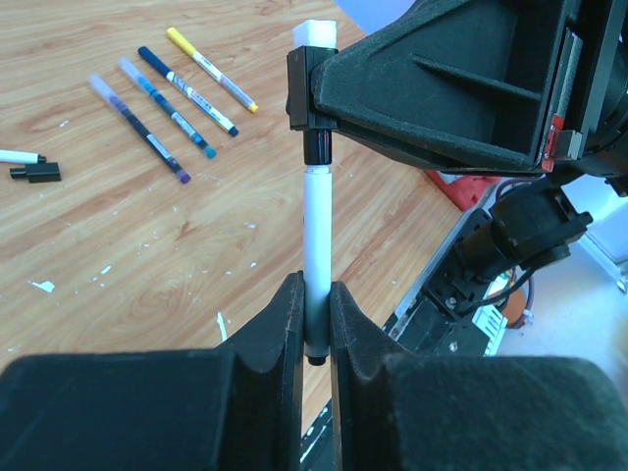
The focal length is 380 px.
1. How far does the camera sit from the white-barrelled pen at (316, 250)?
124 millimeters
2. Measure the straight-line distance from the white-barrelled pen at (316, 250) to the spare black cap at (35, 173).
302 millimeters
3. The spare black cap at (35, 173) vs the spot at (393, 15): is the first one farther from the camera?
no
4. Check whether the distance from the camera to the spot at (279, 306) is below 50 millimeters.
no
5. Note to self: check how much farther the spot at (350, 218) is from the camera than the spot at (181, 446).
421 millimeters
